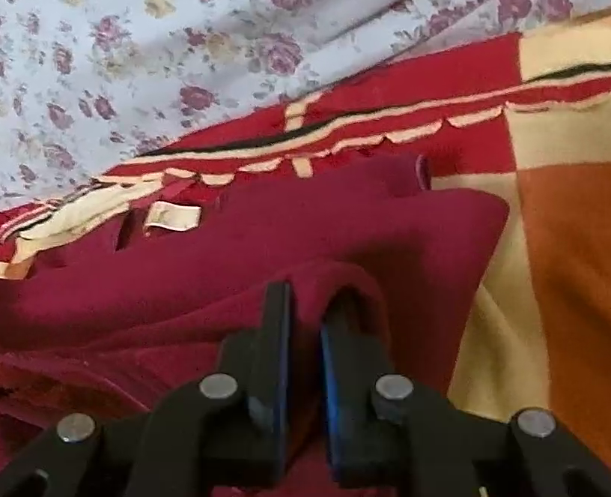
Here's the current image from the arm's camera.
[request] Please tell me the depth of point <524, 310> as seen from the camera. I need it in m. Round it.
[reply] ~0.16 meters
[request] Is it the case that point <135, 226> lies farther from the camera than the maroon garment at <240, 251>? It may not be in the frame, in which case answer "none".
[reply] yes
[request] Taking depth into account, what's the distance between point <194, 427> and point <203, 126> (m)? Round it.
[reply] ~0.30 meters
